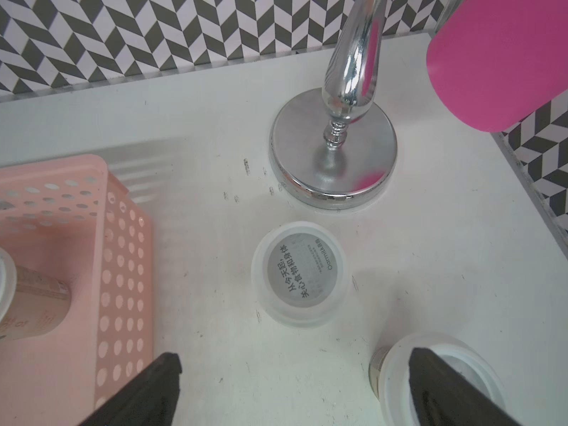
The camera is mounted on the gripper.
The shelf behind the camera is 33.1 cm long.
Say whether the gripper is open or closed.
Open
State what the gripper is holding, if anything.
Nothing
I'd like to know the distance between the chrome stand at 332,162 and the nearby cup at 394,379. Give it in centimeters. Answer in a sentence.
Measured point to point, the chrome stand at 332,162 and the nearby cup at 394,379 are 19.4 centimetres apart.
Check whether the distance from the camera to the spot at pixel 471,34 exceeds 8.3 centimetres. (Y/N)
Y
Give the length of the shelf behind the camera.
The shelf behind the camera is 33.1 cm long.
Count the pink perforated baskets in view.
One
